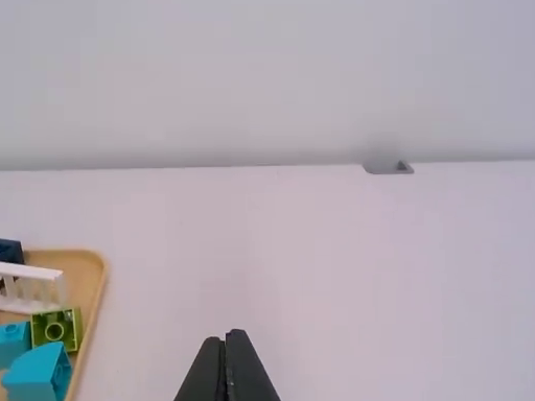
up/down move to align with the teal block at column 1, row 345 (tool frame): 13.7 centimetres down.
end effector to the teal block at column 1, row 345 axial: 14.2 centimetres.
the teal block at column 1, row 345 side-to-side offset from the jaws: 15.5 centimetres to the left.
